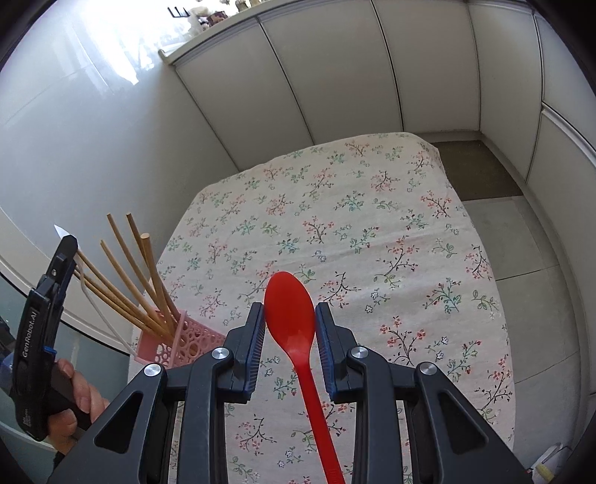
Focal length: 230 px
Question: Depth reading at the spot at <473, 179>? A rough figure will do. Don't use digits.
Answer: sixty-six centimetres

Question: Quick one: depth of the spot at <192, 205>? A rough figure will do. Don't use digits.
Answer: fifty-seven centimetres

Question: I'd like the distance from the camera to the spot at <246, 164>. A rough figure will do. Don't use digits.
Answer: one hundred seven centimetres

Question: Find the real distance, not the image one, between the spot at <475, 233> and the spot at <354, 328>. A rough figure will do. Don't use digits.
Answer: twenty-three centimetres

Question: Tell me the distance from the camera to the spot at <354, 328>. A rough figure will do. Don't use digits.
Answer: twenty-five centimetres

